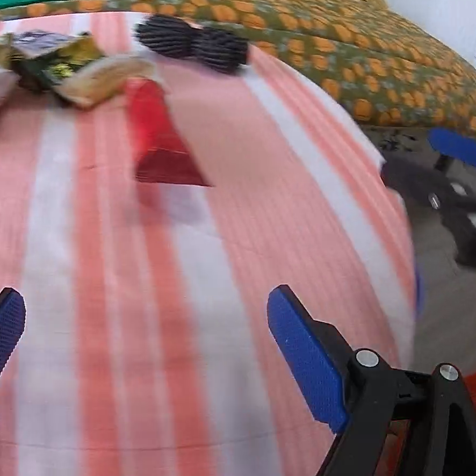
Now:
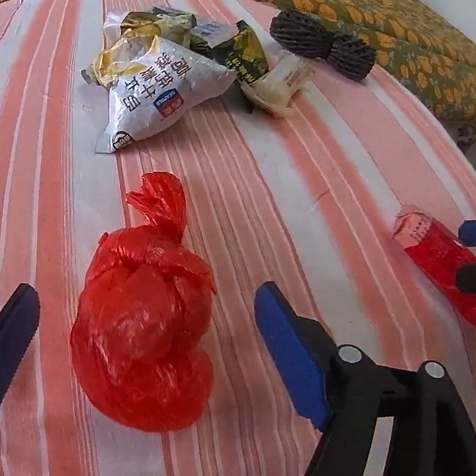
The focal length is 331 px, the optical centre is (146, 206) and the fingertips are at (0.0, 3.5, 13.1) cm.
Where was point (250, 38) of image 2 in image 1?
[85, 45]
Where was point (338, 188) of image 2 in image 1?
[111, 163]
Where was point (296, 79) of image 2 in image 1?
[109, 73]
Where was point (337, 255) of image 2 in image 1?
[66, 220]
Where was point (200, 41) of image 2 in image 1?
[16, 54]
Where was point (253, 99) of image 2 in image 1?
[63, 95]
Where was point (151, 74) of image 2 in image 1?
out of view
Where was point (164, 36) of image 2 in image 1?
out of view
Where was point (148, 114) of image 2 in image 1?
out of view
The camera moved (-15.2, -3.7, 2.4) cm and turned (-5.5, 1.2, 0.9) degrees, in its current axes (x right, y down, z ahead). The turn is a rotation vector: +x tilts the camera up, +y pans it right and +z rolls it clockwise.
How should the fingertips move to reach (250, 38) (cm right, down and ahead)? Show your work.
Same point in image 1: (85, 45)
Lens distortion: too large to triangulate
Depth: about 23.6 cm
Right of the camera: about 8.5 cm
Down from the camera: about -13.7 cm
Offset = (right, down, depth) - fingertips = (8.5, -13.7, 23.6) - (0.0, 3.5, 13.1) = (8.5, -17.2, 10.5) cm
If I closed now, would that point be between the fingertips? no
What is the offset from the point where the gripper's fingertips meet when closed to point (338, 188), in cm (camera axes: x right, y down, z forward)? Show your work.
Same point in image 1: (111, 163)
Lens distortion: too large to triangulate
Depth: about 18.8 cm
Right of the camera: about 12.4 cm
Down from the camera: about -1.1 cm
Offset = (right, down, depth) - fingertips = (12.4, -1.1, 18.8) - (0.0, 3.5, 13.1) = (12.4, -4.6, 5.7) cm
If I closed now, would that point be between the fingertips? no
